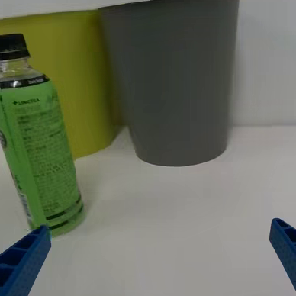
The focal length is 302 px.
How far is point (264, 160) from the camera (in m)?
0.44
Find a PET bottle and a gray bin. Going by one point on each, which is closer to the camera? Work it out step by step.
PET bottle: at (35, 147), depth ≈ 28.4 cm
Gray bin: at (177, 78), depth ≈ 38.5 cm
Compare the depths: 28.4 < 38.5
Answer: PET bottle
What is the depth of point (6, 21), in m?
0.40
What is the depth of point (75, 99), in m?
0.47
